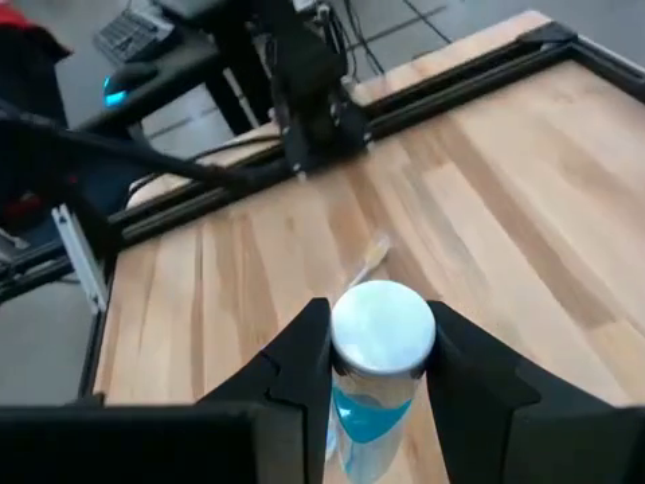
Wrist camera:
1. Report the depth value at the white cap at <382, 317>.
0.093 metres
2. To pick up the white cap at <382, 317>, how wide is it across?
0.021 metres
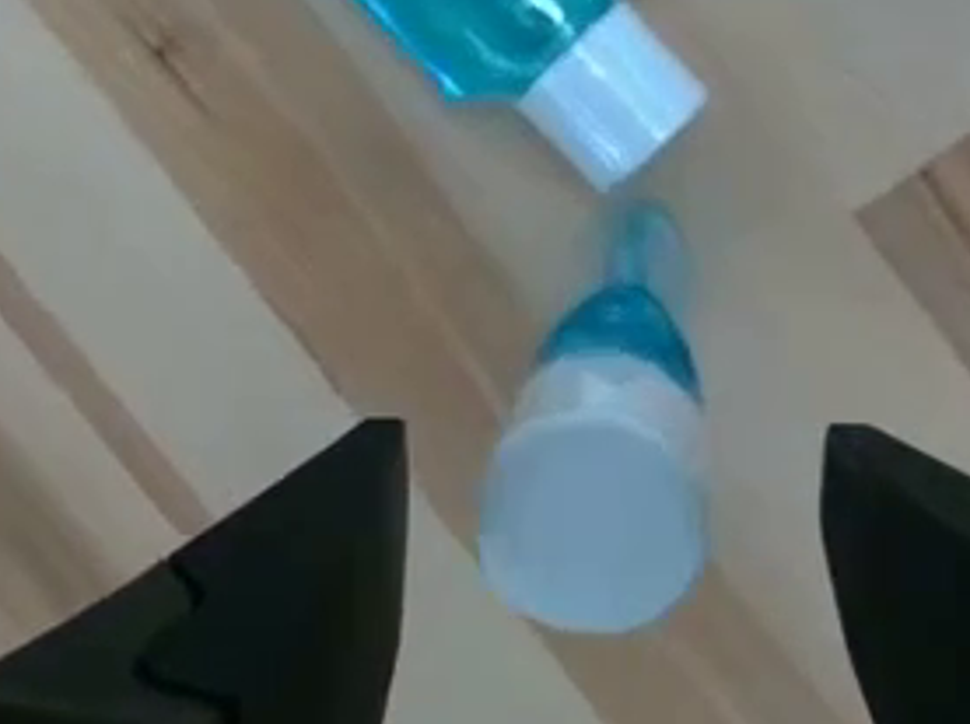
3. Report the depth value at the white cap at <614, 99>.
0.167 metres
